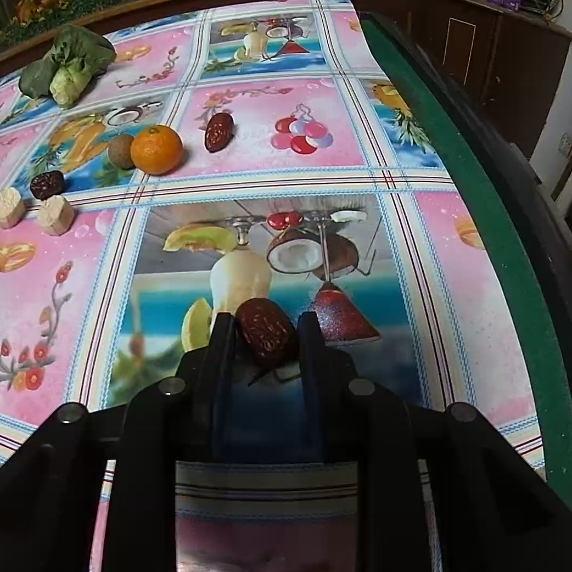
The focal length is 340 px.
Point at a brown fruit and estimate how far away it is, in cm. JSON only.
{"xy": [268, 331], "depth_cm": 11.1}
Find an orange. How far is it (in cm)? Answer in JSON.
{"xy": [156, 150], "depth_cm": 18.2}
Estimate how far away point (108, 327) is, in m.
0.133
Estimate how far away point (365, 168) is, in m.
0.183
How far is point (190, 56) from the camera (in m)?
0.325
